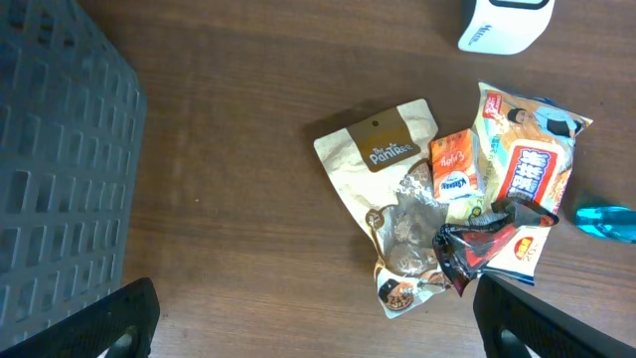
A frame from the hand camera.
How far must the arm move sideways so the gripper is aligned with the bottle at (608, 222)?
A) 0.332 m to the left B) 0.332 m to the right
B) 0.332 m to the right
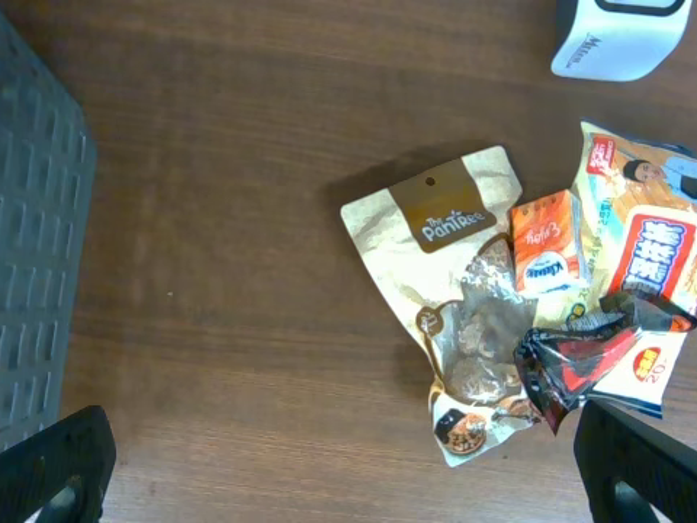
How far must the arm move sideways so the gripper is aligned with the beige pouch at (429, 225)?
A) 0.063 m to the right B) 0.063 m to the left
A) 0.063 m to the right
